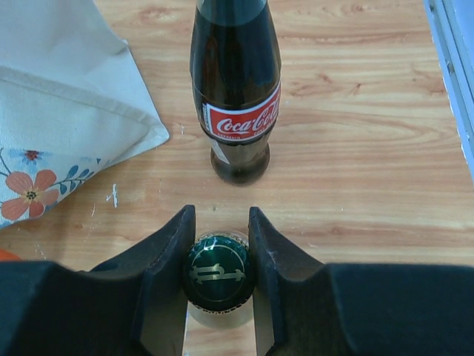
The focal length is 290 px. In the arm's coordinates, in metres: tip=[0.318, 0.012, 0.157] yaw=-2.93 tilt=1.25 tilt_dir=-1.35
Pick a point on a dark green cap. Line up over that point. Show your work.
Dark green cap: at (219, 271)
Going straight down, the gripper lands at: (233, 250)
Offset right in the image ≈ 0.002 m
Offset up in the image ≈ -0.031 m
Image right, in the arm's axes = (cos(yaw), sin(yaw)) = (cos(-2.93), sin(-2.93)) = (-0.978, -0.210)
Image up, in the arm's axes = (-sin(yaw), cos(yaw)) = (0.210, -0.978)
Move = offset right * image right + offset up * image up = 0.002 * (-0.978, -0.210) + (-0.031) * (0.210, -0.978) = (-0.008, 0.030) m
Target = tip + move = (0.318, 0.012) + (-0.008, 0.030) = (0.310, 0.042) m
Distance to move = sqrt((-0.008)^2 + 0.030^2) = 0.031 m
Already lined up (within 0.02 m)? 0.031 >= 0.02, so no
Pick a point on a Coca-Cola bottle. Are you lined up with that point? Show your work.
Coca-Cola bottle: at (235, 62)
Going straight down, the gripper lands at: (233, 250)
Offset right in the image ≈ 0.007 m
Offset up in the image ≈ 0.068 m
Image right, in the arm's axes = (cos(yaw), sin(yaw)) = (cos(-2.93), sin(-2.93)) = (-0.978, -0.210)
Image up, in the arm's axes = (-sin(yaw), cos(yaw)) = (0.210, -0.978)
Move = offset right * image right + offset up * image up = 0.007 * (-0.978, -0.210) + 0.068 * (0.210, -0.978) = (0.007, -0.068) m
Target = tip + move = (0.318, 0.012) + (0.007, -0.068) = (0.325, -0.056) m
Distance to move = sqrt(0.007^2 + (-0.068)^2) = 0.068 m
Lined up (within 0.02 m)? 0.068 >= 0.02, so no
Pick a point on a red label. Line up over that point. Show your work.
Red label: at (231, 125)
Going straight down, the gripper lands at: (233, 250)
Offset right in the image ≈ 0.004 m
Offset up in the image ≈ 0.060 m
Image right, in the arm's axes = (cos(yaw), sin(yaw)) = (cos(-2.93), sin(-2.93)) = (-0.978, -0.210)
Image up, in the arm's axes = (-sin(yaw), cos(yaw)) = (0.210, -0.978)
Move = offset right * image right + offset up * image up = 0.004 * (-0.978, -0.210) + 0.060 * (0.210, -0.978) = (0.009, -0.060) m
Target = tip + move = (0.318, 0.012) + (0.009, -0.060) = (0.327, -0.048) m
Distance to move = sqrt(0.009^2 + (-0.060)^2) = 0.061 m
Already lined up (within 0.02 m)? 0.061 >= 0.02, so no
